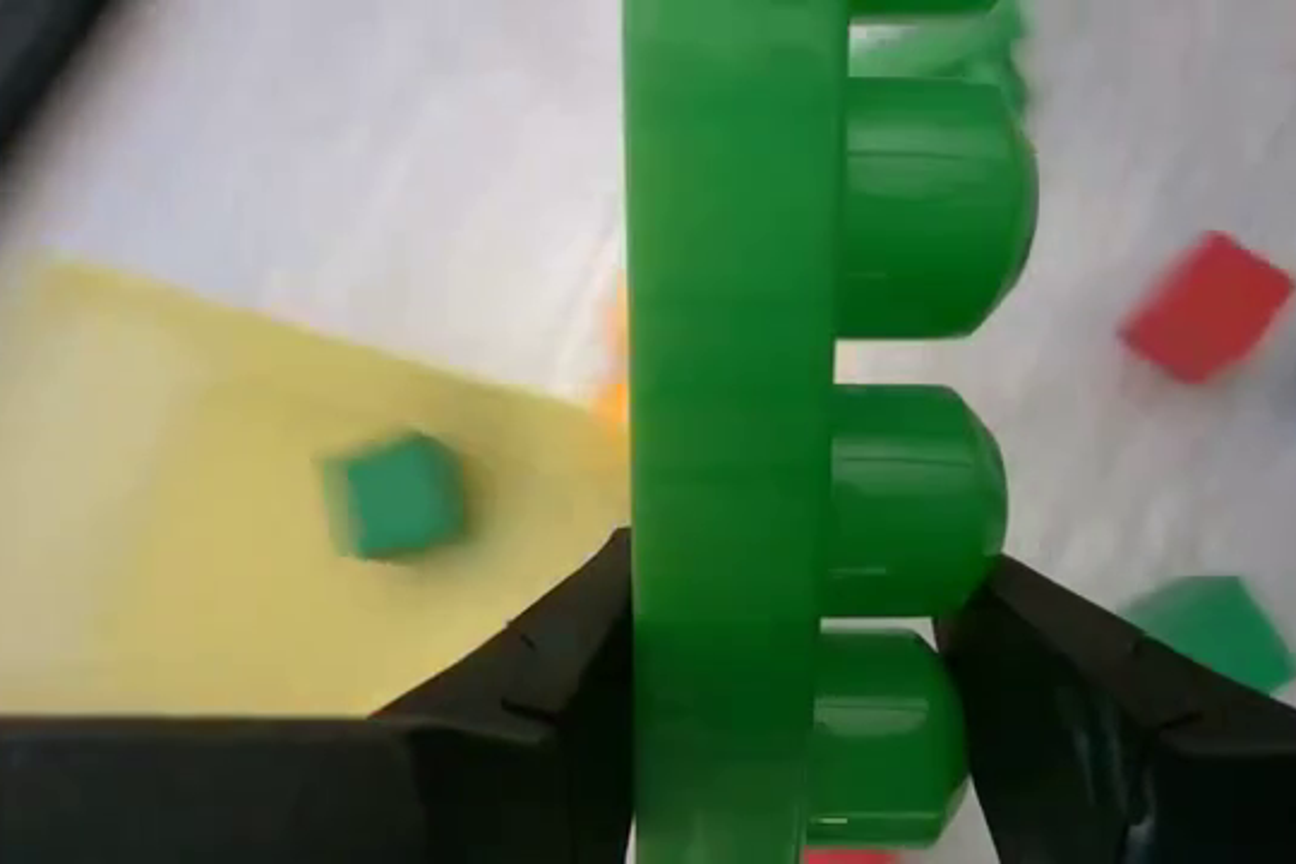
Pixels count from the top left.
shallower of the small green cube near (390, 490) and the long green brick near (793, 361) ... long green brick
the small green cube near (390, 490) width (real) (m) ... 0.040
